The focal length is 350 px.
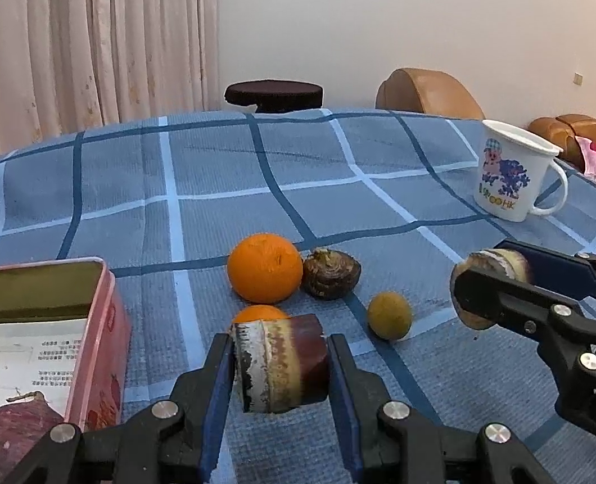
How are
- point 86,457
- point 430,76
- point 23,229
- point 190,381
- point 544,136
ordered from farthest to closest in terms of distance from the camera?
point 544,136, point 430,76, point 23,229, point 190,381, point 86,457

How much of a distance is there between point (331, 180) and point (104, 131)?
0.890 ft

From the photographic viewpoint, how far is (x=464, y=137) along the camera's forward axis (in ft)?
1.545

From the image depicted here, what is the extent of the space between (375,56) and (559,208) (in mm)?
2336

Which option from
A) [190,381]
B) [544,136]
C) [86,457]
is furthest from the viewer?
[544,136]

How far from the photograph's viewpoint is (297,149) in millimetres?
395

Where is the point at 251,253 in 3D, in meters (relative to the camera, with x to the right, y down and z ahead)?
(-0.028, 0.007, 0.207)

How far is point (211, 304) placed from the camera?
0.696ft

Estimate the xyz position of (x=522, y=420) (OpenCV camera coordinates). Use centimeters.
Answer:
(12.9, 9.8, 14.5)

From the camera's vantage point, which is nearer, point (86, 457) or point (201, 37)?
point (86, 457)

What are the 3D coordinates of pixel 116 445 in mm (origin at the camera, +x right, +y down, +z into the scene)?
(-41, 47, 62)

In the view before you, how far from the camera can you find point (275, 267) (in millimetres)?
203

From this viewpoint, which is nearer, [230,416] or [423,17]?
[230,416]

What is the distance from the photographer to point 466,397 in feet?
0.530

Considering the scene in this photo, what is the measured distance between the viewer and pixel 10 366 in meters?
0.146

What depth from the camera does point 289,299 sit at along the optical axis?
0.732ft

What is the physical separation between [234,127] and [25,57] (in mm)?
1029

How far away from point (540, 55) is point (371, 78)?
143.4 centimetres

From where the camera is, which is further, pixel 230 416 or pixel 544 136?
pixel 544 136

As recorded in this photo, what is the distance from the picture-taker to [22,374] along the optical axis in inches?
5.67

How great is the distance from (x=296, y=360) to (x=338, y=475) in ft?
0.233

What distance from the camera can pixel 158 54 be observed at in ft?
5.320

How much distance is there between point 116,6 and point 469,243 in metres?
1.652
